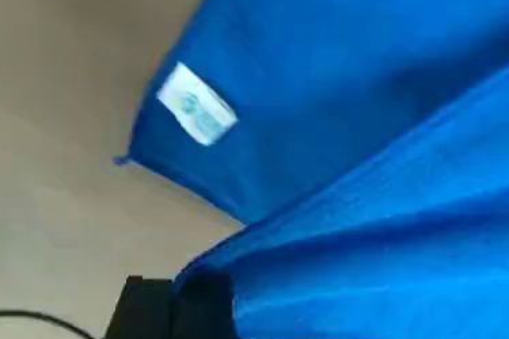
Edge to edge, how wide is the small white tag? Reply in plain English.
Something like 2.3 centimetres.
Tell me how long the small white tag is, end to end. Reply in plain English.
Roughly 3.5 centimetres.
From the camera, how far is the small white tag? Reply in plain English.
The small white tag sits about 23.6 centimetres away.
